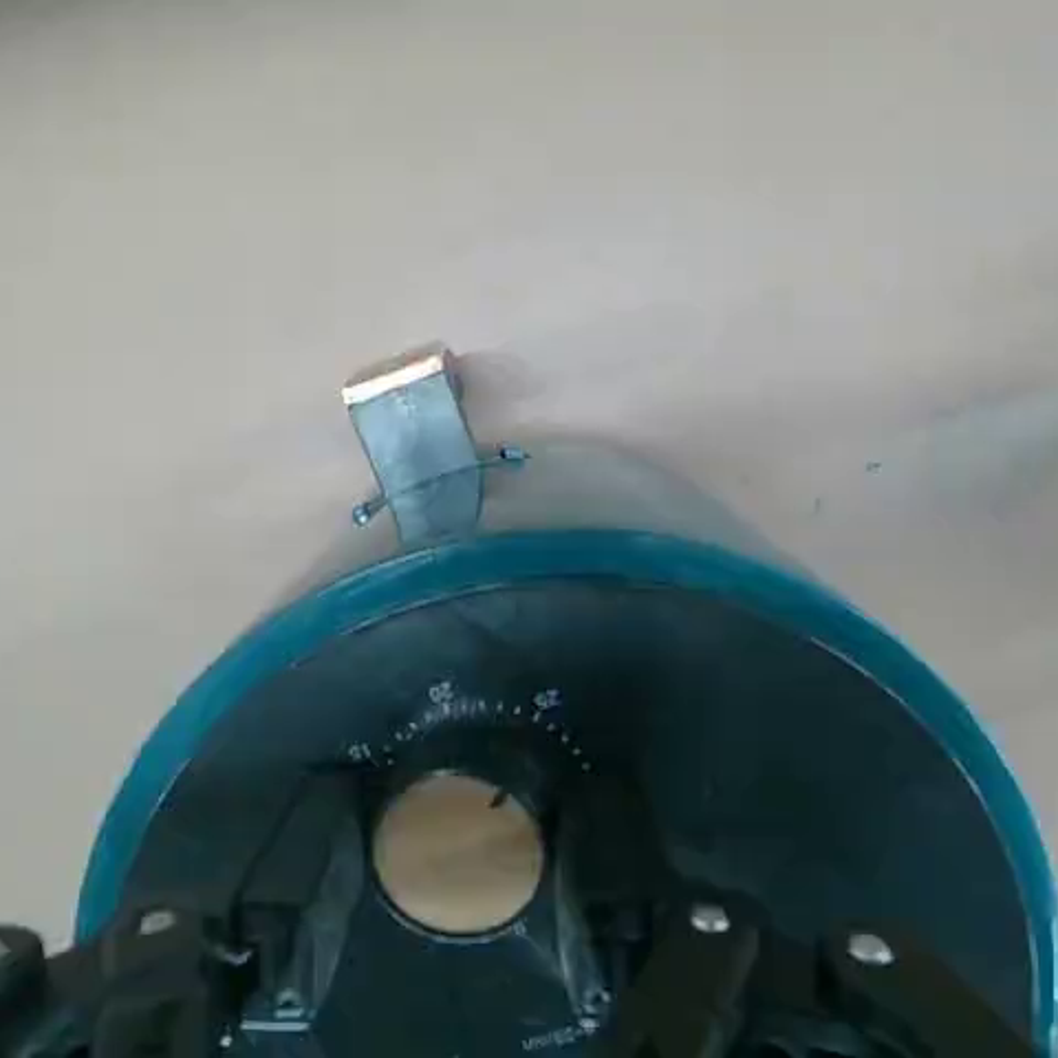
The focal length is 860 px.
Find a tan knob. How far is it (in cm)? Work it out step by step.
Pixel: (455, 845)
Opposite edges: (398, 794), (517, 912)
Size in the image = √((517 − 398)² + (912 − 794)²) = 168 px
Physical size ≈ 3.0 cm
Depth = focal length × physical size / size in the image = 860 × 3.0 / 168 = 15.4 cm
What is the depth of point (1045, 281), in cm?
40.2
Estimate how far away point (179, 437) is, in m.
0.42
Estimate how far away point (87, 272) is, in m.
0.41
